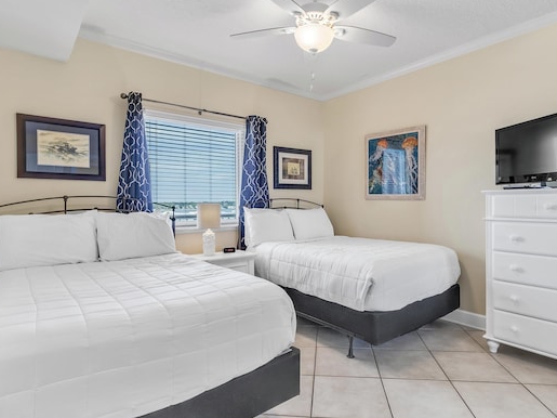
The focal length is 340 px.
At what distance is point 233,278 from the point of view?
1.94 m

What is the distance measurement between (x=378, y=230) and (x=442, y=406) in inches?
93.7

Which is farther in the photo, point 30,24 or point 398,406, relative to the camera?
point 30,24

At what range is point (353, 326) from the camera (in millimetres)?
2547

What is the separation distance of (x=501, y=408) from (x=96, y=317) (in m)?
2.23

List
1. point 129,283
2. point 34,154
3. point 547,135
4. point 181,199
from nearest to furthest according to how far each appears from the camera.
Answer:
1. point 129,283
2. point 547,135
3. point 34,154
4. point 181,199

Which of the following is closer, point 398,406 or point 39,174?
point 398,406

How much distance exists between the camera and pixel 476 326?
3.19 m

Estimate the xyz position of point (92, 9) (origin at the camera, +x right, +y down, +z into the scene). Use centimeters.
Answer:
(-145, -157, 273)

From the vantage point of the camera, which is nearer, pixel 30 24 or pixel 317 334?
pixel 30 24

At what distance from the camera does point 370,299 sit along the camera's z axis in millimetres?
2426

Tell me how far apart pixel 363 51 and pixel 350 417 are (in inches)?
125

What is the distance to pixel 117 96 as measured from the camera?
10.8 ft

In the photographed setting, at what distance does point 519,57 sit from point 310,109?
2.56 metres

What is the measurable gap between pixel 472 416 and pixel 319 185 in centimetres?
345

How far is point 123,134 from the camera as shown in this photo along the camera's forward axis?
330 centimetres

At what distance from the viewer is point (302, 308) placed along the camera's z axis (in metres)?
3.04

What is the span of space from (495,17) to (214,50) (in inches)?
101

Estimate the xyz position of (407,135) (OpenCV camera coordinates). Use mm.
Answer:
(1488, -842, 3809)

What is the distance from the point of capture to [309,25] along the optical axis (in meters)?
2.21

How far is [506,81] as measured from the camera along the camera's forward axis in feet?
9.79

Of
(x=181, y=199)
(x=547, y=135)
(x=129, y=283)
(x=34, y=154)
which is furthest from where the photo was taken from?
(x=181, y=199)

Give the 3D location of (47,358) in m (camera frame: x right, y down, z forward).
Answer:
(-0.76, 0.49, 1.15)
